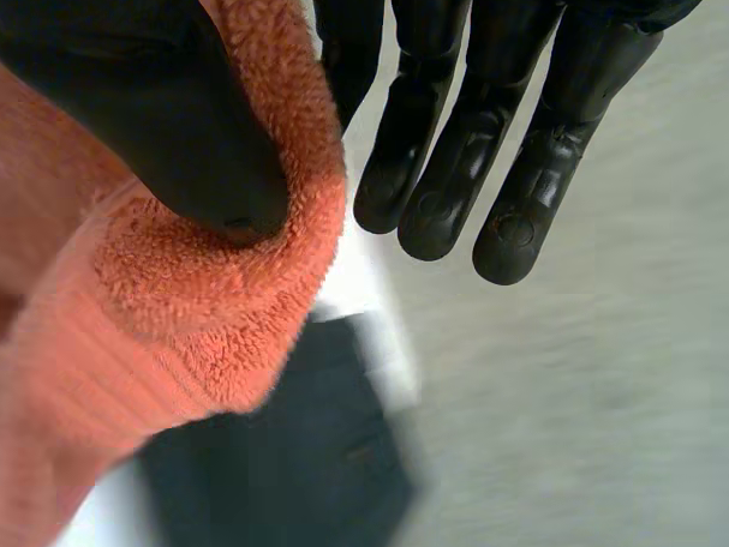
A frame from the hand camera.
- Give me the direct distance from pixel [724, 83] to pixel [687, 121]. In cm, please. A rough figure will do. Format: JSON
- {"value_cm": 5}
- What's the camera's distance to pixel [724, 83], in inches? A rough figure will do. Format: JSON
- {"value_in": 19}
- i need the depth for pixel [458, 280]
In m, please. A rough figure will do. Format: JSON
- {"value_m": 0.65}
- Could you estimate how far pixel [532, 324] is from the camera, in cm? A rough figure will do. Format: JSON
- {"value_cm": 63}
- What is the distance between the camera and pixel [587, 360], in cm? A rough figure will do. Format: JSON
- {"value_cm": 62}
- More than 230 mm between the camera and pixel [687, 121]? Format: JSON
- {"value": true}
